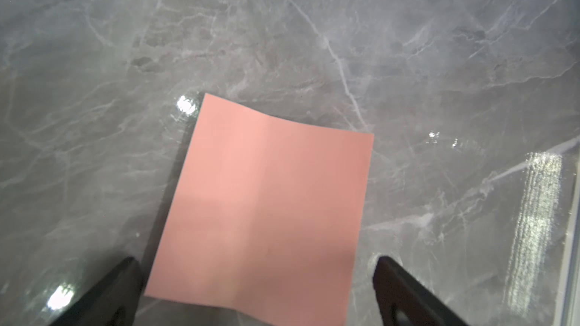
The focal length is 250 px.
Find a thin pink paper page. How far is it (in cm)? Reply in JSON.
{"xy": [258, 248], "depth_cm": 10.7}
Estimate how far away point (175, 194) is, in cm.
10.5
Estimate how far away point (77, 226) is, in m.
0.096
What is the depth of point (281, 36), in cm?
13.3
